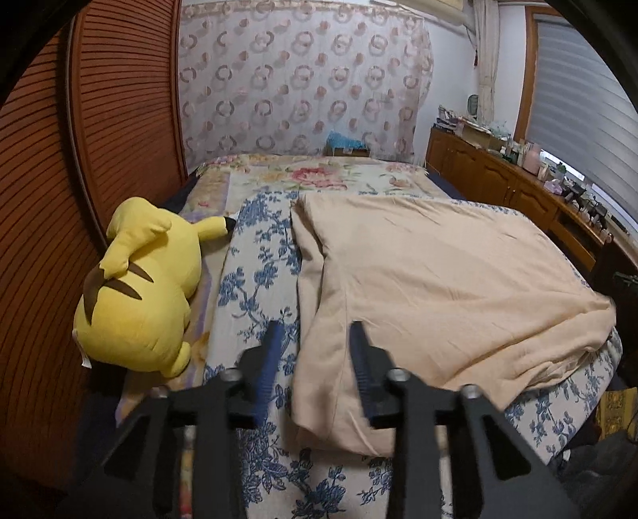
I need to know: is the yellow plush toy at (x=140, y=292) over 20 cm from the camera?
yes
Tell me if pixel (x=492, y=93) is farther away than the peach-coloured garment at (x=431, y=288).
yes
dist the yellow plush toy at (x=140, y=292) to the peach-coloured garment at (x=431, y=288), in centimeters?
I'd say 44.0 cm.
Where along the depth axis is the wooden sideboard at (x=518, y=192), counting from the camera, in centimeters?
Maybe 113.6 cm.
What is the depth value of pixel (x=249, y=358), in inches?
Close to 3.4 in.
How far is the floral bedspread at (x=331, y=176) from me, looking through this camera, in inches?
The camera is 47.7 in from the floral bedspread at (x=331, y=176).
